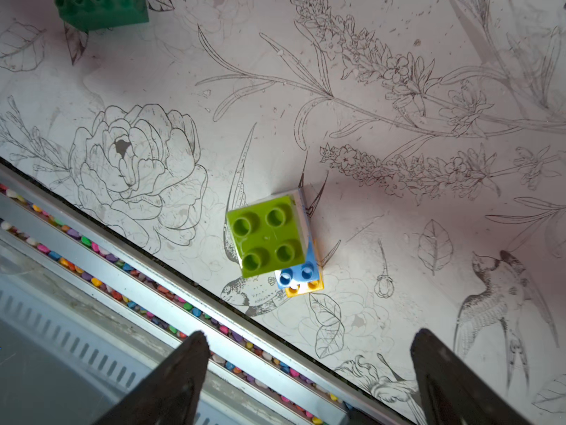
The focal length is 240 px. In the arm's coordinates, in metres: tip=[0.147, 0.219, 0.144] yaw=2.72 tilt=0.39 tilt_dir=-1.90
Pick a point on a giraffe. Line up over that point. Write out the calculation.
Giraffe: at (276, 245)
Where the gripper would land: (316, 252)
Error right in the picture ≈ -0.017 m
Error up in the picture ≈ 0.033 m
Picture right, in the arm's axes = (cos(yaw), sin(yaw)) = (cos(2.72), sin(2.72)) = (-0.912, 0.409)
Picture up, in the arm's axes = (-sin(yaw), cos(yaw)) = (-0.409, -0.912)
Move = error right × picture right + error up × picture up = -0.017 × (-0.912, 0.409) + 0.033 × (-0.409, -0.912) = (0.002, -0.037) m
Goal = tip + move = (0.147, 0.219) + (0.002, -0.037) = (0.149, 0.182) m
Length of the move = √(0.002² + (-0.037)²) = 0.037 m
Already lined up (within 0.02 m)? 0.037 ≥ 0.02, so no
